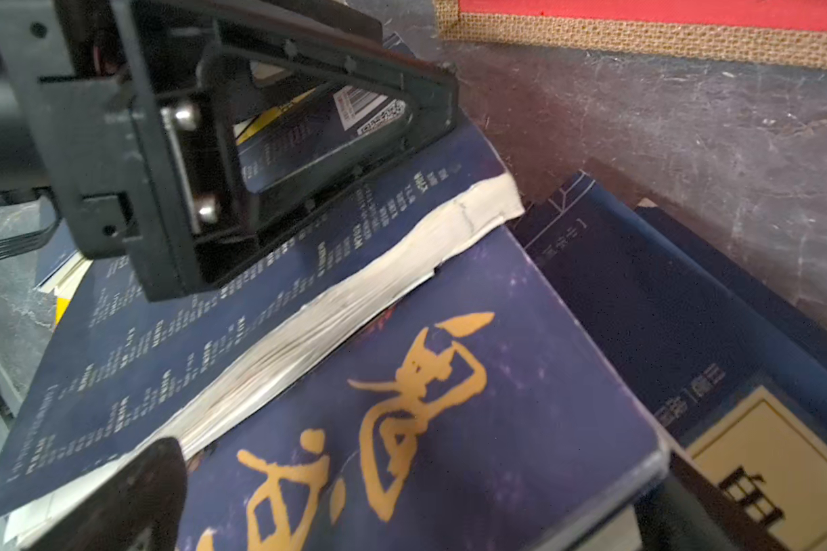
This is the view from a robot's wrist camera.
fingertip move to the dark blue book at (463, 440) - right 1.1 cm, up 0.4 cm and forward 0.5 cm
